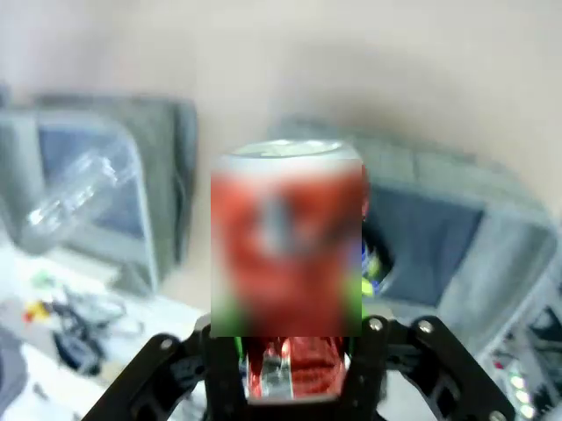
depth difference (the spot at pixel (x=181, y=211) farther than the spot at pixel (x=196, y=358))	0.244 metres
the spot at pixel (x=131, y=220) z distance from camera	0.394 metres
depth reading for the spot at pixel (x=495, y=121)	0.265 metres
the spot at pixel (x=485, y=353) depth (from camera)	0.275 metres
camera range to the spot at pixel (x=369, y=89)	0.281 metres
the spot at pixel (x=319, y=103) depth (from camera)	0.297 metres
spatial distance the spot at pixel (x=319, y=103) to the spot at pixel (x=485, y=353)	0.318 metres
